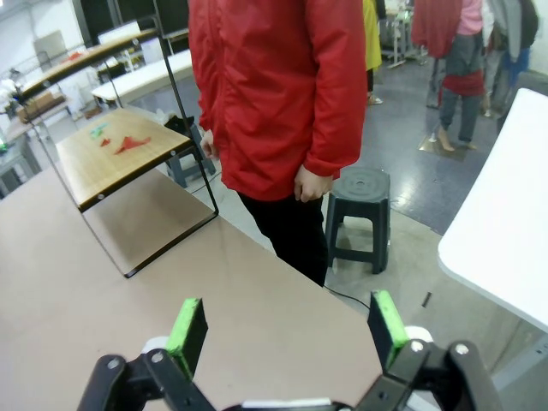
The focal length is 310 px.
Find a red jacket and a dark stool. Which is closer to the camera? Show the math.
Red jacket: at (278, 64), depth: about 50.5 cm
Dark stool: at (360, 194), depth: about 126.5 cm
Depths: 50.5 < 126.5
Answer: red jacket
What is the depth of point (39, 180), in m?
0.873
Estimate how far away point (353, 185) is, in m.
1.319
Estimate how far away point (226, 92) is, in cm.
59.2
